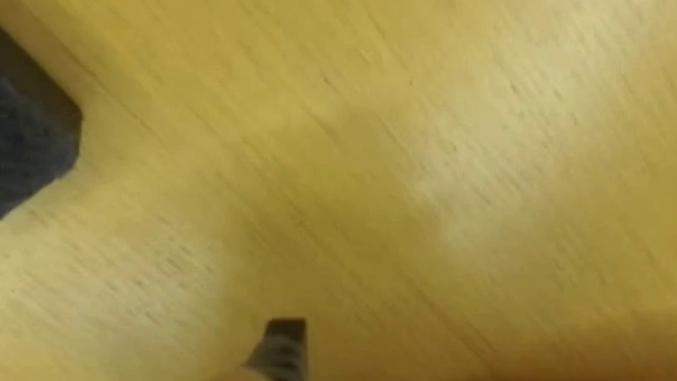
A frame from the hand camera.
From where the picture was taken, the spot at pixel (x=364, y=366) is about 13.5 in away.
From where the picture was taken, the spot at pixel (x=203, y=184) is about 11.5 in away.
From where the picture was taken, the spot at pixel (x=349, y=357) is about 13.3 in away.
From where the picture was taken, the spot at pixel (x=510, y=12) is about 10.8 in away.
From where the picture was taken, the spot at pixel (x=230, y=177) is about 11.5 in away.
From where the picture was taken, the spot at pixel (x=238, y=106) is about 11.0 in away.
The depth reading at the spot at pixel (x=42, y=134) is 9.5 in.
